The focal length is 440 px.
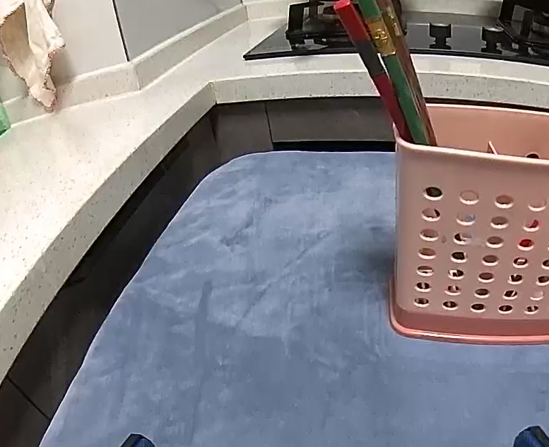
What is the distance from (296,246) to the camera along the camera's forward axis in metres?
0.380

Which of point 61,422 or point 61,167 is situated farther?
point 61,167

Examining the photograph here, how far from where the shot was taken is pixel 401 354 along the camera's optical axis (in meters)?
0.272

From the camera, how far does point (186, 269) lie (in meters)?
0.381

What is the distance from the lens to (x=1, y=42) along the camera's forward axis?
23.89 inches

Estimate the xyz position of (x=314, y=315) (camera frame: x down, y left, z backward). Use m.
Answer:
(0.067, -0.029, -0.312)

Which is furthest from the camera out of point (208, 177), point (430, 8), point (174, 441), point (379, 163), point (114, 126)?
point (430, 8)

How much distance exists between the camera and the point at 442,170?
0.675ft

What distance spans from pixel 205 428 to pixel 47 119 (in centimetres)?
70.7

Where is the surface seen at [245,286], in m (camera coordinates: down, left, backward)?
(0.050, 0.024, -0.349)

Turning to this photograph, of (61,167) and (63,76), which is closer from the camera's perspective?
(61,167)

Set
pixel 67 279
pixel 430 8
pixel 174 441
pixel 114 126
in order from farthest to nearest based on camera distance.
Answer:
pixel 430 8
pixel 114 126
pixel 67 279
pixel 174 441

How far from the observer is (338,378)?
26.5 centimetres

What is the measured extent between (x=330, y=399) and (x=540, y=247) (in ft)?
0.520

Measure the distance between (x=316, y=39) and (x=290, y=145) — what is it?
225 mm

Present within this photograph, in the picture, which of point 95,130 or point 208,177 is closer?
point 208,177

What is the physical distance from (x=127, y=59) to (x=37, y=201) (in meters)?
0.346

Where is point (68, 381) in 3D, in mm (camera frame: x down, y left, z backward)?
(147, 212, -381)

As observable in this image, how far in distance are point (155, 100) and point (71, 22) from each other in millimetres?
248

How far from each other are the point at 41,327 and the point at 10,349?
48 mm

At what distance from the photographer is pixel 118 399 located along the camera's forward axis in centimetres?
27.9

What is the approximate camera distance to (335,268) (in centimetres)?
35.0

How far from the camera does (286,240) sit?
1.275 ft
